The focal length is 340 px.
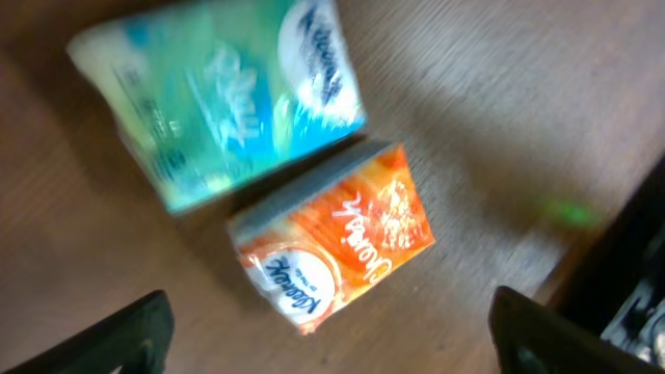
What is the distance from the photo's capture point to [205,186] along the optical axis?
0.10 m

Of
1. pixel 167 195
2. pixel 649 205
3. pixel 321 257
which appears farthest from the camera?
pixel 649 205

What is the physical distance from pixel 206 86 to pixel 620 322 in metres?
0.31

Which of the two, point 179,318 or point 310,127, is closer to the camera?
point 310,127

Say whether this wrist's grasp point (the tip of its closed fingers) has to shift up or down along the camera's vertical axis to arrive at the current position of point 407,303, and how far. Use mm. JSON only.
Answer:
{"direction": "down", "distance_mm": 32}

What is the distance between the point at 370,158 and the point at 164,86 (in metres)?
0.07

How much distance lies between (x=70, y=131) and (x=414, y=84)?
0.14m

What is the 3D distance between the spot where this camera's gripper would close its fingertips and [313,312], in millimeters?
40

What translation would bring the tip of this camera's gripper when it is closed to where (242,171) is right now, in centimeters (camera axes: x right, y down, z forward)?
(-2.8, -3.9, 1.3)

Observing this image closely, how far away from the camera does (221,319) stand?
147mm

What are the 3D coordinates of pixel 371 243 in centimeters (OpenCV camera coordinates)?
(1.5, 2.2, 13.4)

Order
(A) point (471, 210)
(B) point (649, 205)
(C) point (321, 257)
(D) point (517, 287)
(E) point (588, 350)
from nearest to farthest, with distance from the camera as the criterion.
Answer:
(E) point (588, 350)
(C) point (321, 257)
(A) point (471, 210)
(D) point (517, 287)
(B) point (649, 205)

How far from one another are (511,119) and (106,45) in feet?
0.62

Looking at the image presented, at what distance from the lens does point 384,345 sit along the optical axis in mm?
190

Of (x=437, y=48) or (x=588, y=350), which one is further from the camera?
(x=437, y=48)

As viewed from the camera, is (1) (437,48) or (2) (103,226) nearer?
(2) (103,226)

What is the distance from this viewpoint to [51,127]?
107 mm

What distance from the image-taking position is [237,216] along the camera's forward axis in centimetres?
13.8

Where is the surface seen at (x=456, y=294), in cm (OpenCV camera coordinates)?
(7.5, 6.5, 20.5)

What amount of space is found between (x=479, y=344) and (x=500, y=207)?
97 millimetres

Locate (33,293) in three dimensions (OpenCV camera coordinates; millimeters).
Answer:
(-104, 37, 116)

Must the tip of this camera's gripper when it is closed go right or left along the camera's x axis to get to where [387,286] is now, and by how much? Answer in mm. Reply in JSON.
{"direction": "right", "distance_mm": 30}

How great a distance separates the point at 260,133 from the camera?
0.11m

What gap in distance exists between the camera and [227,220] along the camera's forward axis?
0.451 ft

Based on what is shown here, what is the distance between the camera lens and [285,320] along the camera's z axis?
160mm

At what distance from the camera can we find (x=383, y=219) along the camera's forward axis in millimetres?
135

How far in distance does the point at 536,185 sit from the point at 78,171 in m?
0.24
